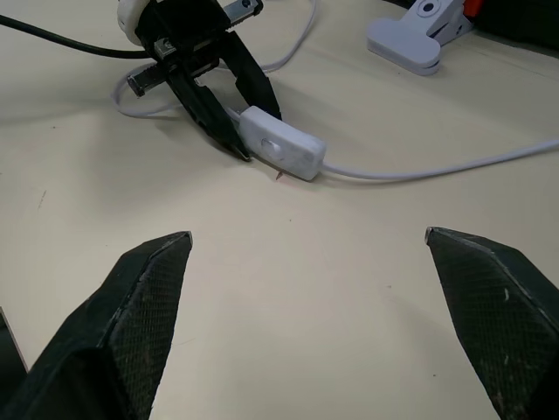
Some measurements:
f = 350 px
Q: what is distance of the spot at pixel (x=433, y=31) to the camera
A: Maybe 312mm.
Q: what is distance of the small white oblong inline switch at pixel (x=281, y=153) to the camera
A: Maybe 220mm.
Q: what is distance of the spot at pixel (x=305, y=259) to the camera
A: Maybe 185mm.
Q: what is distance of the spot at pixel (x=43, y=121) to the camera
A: Maybe 261mm.
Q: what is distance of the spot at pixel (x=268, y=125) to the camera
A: Maybe 220mm.
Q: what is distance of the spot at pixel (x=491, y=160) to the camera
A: Maybe 225mm.
